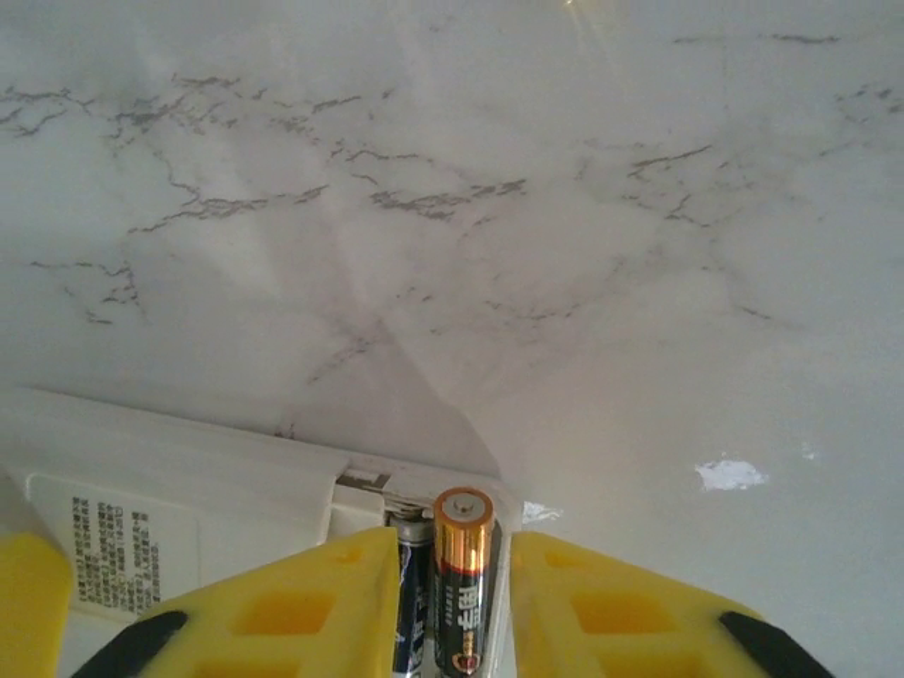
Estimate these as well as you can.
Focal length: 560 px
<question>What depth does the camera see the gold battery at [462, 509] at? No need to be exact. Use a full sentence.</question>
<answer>From the lens, the gold battery at [462, 509] is about 10 centimeters away.</answer>
